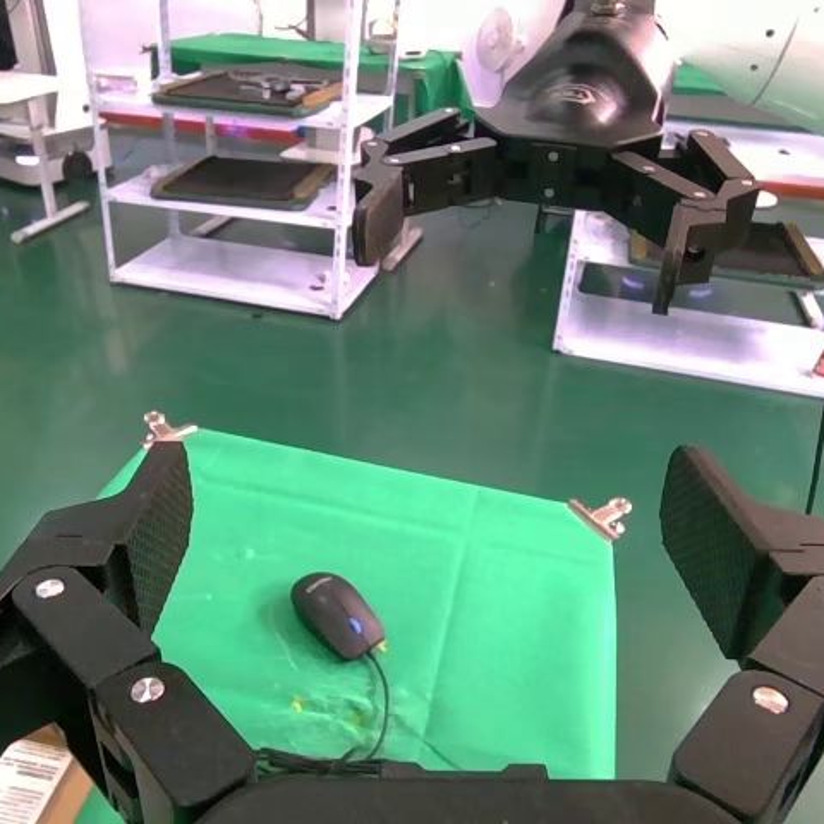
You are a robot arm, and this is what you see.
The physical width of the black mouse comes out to 2.2 in.
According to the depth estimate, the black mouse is 27.4 in from the camera.
